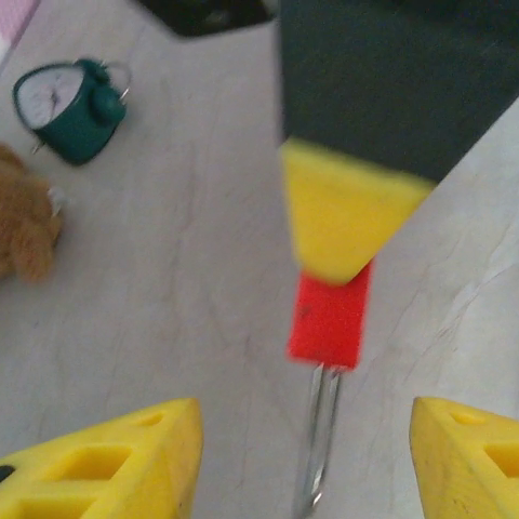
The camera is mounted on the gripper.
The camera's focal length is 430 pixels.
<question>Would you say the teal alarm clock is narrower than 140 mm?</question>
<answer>yes</answer>
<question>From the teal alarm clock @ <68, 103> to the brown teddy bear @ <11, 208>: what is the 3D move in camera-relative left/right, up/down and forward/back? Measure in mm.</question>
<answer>19 mm left, 102 mm down, 48 mm back</answer>
